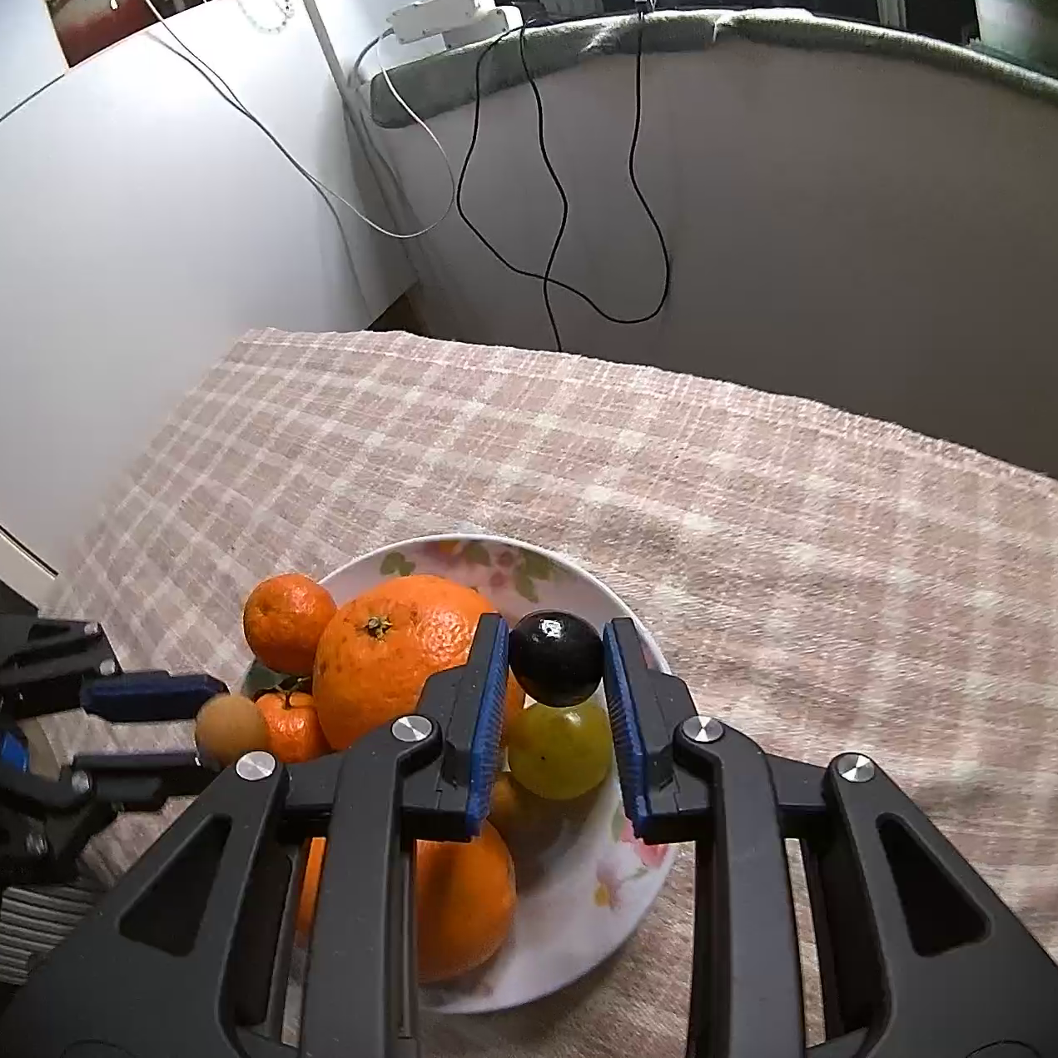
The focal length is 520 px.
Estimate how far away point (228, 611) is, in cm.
24.8
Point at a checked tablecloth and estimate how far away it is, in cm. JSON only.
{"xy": [838, 559], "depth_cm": 19.1}
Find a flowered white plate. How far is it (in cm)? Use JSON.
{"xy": [630, 884], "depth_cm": 11.5}
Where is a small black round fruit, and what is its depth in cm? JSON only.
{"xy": [557, 659], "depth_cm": 11.4}
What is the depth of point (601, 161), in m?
0.428
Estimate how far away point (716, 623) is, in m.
0.190
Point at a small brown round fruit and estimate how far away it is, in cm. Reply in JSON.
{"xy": [230, 727], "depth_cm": 12.1}
